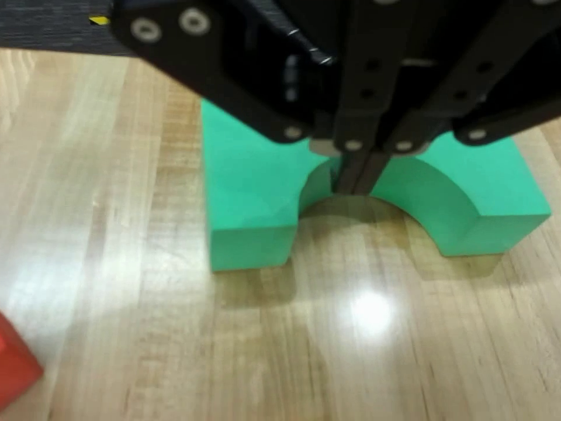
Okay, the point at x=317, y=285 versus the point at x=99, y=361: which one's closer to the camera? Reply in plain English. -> Of the two, the point at x=317, y=285 and the point at x=99, y=361, the one nearest the camera is the point at x=99, y=361.
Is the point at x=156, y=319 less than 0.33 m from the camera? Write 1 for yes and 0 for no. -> 1
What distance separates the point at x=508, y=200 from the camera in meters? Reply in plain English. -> In this image, the depth of the point at x=508, y=200 is roughly 0.178 m.
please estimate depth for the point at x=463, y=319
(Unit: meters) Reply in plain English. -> The distance from the camera to the point at x=463, y=319 is 0.186 m.
